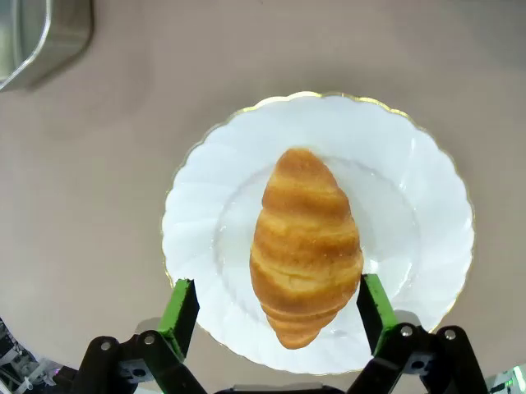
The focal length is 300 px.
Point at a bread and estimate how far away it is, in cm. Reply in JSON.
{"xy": [304, 246], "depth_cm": 15.3}
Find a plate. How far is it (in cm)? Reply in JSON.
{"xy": [410, 188], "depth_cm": 16.4}
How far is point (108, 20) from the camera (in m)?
0.172
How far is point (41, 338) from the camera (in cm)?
35.3
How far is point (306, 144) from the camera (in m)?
0.167
